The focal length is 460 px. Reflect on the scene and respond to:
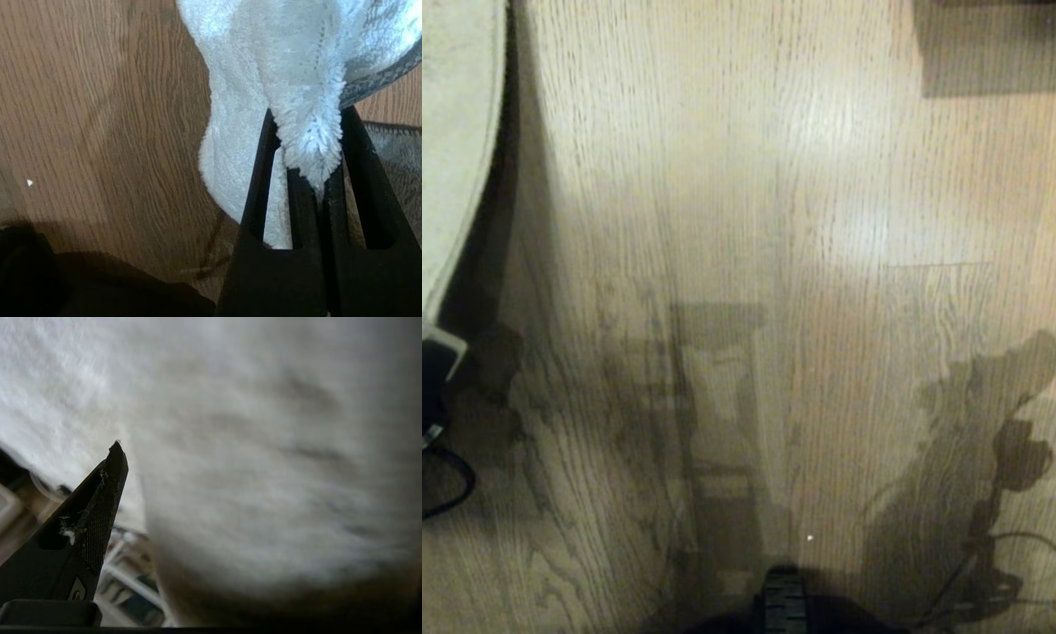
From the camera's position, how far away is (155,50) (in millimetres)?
461

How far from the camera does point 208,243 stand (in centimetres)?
56.8

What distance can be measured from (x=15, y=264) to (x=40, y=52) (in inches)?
8.94

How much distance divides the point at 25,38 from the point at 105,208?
207mm

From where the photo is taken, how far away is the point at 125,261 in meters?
0.592

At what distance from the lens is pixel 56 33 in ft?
1.520

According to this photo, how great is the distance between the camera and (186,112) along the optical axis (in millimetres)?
490

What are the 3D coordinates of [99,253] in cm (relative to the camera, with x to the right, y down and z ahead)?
(-13.4, 11.5, 59.0)

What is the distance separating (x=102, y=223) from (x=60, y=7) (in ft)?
0.828

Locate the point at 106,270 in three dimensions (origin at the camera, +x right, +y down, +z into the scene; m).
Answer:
(-0.127, 0.137, 0.601)

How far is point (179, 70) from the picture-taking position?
468 millimetres

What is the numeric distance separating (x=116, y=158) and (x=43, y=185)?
0.095m

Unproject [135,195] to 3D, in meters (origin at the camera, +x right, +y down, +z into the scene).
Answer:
(-0.084, 0.042, 0.546)

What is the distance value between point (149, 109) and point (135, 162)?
0.225ft

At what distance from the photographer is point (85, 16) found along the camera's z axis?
45.2 cm

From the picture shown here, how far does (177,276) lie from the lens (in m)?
0.596

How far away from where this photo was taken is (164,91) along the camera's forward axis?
48.0 cm
